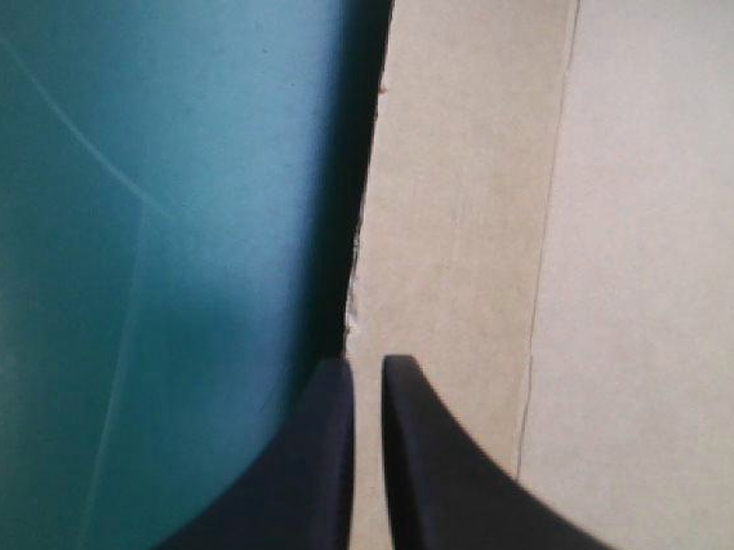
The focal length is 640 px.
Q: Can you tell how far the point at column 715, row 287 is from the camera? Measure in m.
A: Depth: 0.303 meters.
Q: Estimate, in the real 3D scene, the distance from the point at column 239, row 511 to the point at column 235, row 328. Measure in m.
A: Roughly 0.167 meters.
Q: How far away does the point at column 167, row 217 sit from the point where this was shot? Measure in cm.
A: Roughly 22.6 centimeters from the viewpoint.
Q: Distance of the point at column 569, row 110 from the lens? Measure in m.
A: Roughly 0.275 meters from the viewpoint.
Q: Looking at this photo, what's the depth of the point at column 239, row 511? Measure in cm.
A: Roughly 7.2 centimeters from the viewpoint.
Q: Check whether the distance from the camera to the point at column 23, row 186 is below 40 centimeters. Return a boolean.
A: true
